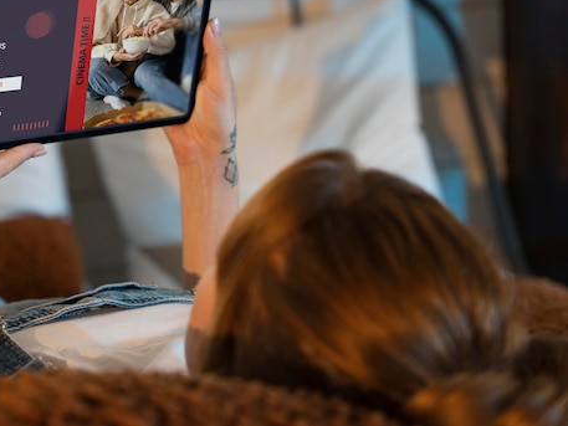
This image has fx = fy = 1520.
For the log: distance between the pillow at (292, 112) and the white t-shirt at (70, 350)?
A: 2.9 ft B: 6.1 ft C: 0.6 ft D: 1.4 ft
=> A
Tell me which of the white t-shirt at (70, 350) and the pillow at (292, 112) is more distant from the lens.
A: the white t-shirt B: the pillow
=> B
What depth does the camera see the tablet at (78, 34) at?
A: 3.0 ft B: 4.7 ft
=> B
